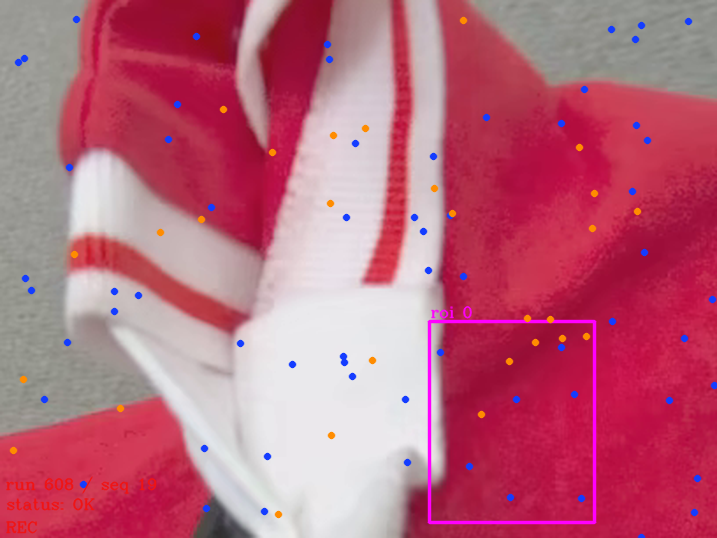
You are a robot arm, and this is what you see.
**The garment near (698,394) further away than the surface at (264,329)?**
yes

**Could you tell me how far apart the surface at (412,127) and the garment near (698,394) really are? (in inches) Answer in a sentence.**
The direct distance between the surface at (412,127) and the garment near (698,394) works out to 4 inches.

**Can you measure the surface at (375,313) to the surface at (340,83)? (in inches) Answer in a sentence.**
The 3D distance between the surface at (375,313) and the surface at (340,83) comes to 1 inch.

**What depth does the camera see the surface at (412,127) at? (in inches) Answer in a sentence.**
In camera coordinates, the surface at (412,127) has a depth of 4 inches.

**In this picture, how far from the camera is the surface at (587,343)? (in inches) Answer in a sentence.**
The z-distance from the camera to the surface at (587,343) is 7 inches.

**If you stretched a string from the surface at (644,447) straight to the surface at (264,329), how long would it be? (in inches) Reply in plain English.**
Straight-line distance, the surface at (644,447) to the surface at (264,329): 4 inches.

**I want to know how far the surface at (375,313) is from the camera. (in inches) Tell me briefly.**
The surface at (375,313) sits 4 inches from the camera.

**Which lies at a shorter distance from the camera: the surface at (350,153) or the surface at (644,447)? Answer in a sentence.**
In the comparison between the surface at (350,153) and the surface at (644,447), the closer to the camera is the surface at (350,153).

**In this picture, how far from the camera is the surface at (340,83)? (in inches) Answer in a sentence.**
The surface at (340,83) appears at a camera distance of 4 inches.

